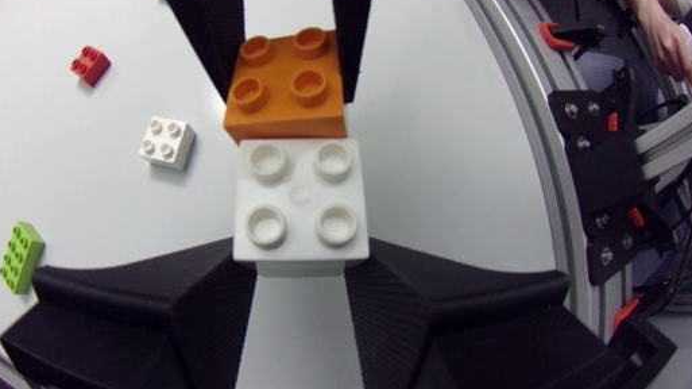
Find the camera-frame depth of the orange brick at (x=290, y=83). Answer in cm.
approx. 7.1 cm
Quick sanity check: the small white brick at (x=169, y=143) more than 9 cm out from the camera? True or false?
true
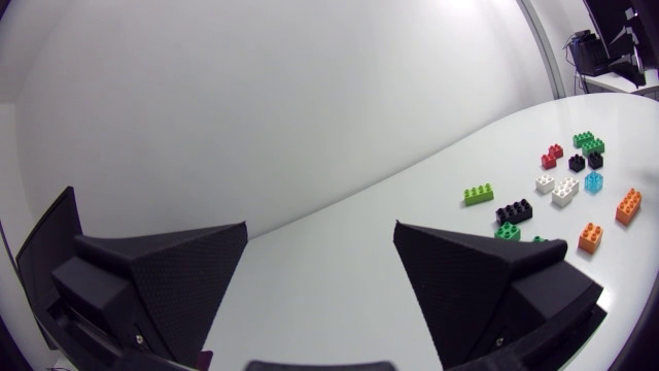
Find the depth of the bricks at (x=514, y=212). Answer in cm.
approx. 26.7 cm
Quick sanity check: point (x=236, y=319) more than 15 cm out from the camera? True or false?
true
